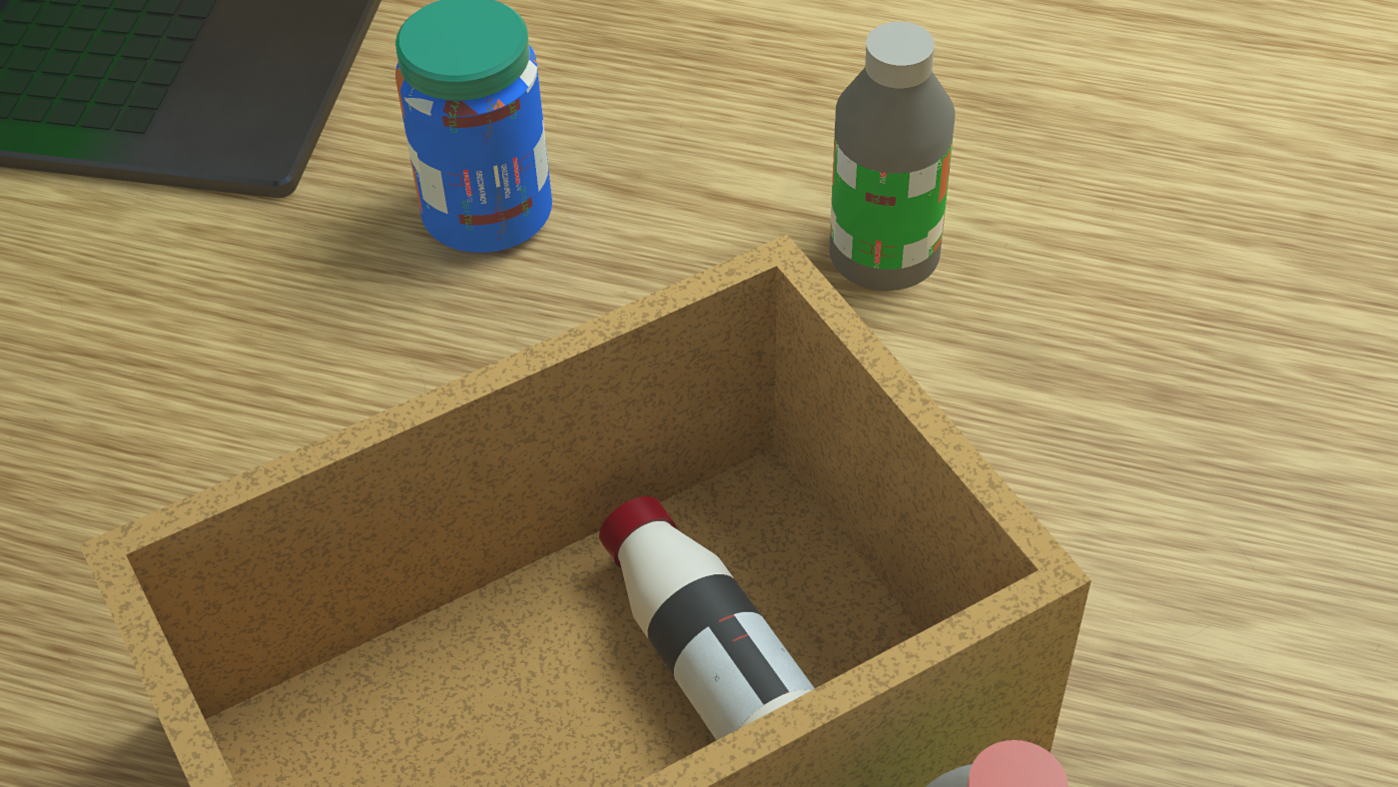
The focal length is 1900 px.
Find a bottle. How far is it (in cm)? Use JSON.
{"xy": [891, 163], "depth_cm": 85.6}
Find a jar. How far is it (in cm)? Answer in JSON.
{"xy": [473, 124], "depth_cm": 87.1}
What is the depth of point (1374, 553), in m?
0.814
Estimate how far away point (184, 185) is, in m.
0.973
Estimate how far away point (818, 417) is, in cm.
79.3
